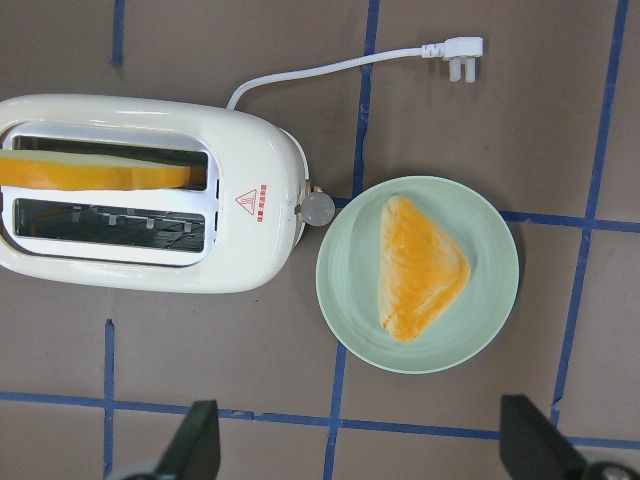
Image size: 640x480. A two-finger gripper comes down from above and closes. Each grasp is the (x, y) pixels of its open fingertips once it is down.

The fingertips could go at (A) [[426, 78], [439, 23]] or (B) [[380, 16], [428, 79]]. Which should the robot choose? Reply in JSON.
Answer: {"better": "A", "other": "slips"}

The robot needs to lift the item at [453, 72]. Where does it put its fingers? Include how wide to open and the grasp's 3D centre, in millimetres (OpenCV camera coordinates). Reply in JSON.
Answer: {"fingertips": [[434, 73], [438, 31]], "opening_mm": 38, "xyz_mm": [106, -177, 443]}

